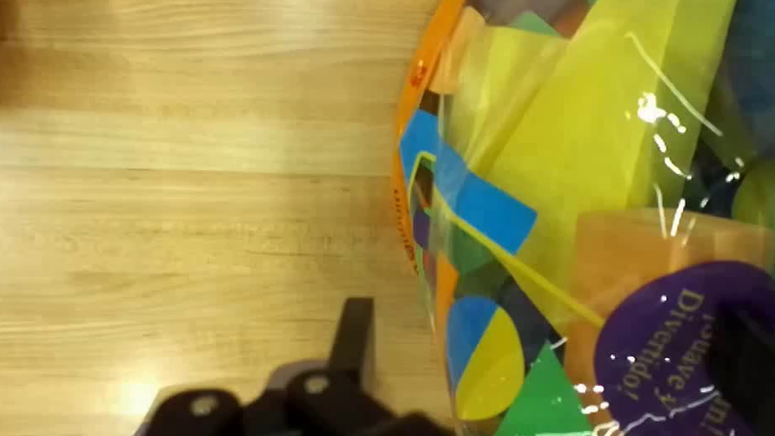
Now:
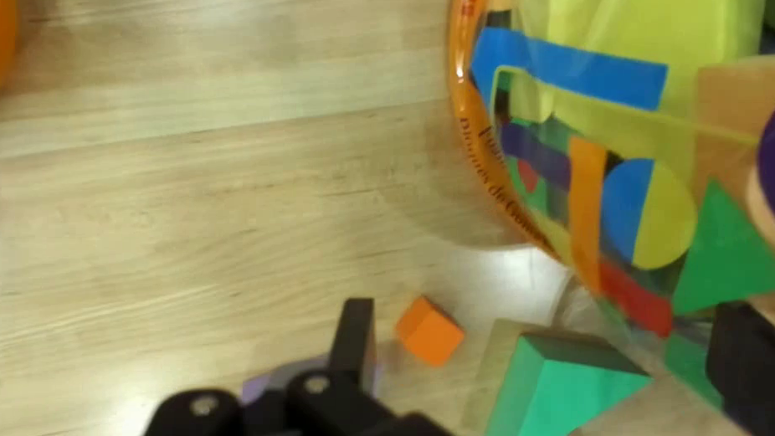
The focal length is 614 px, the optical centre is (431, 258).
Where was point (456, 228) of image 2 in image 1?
[389, 308]
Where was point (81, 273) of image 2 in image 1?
out of view
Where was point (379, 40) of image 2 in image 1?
[335, 109]
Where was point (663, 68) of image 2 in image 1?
[532, 213]
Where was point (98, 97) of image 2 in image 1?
[42, 120]
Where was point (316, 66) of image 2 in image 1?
[267, 124]
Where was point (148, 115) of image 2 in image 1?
[89, 144]
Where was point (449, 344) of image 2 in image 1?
hidden
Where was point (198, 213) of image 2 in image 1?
[124, 249]
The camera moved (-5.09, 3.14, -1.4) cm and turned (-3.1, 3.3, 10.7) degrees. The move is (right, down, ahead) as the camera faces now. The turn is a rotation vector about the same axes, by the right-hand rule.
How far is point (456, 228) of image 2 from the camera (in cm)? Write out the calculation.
In image 1: (389, 308)
Lens distortion: small
Corrected for the turn = (389, 308) rotated by (3.1, -3.3, -10.7) degrees = (361, 285)
Disparity in x = 361 - 456 = -95 px
Pixels from centre = 361 - 431 = -70 px
Depth = (focal length * move right - pixels from centre * move ahead) / disparity = (614 * (-5.09) - (-70) * (-1.4)) / (-95) = (-3125.26 - 98) / (-95) = -3223.26 / (-95) = 33.9 cm
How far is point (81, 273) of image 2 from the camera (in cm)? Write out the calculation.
In image 1: out of view, so can't triangulate
Estimated depth ≈ 30.0 cm
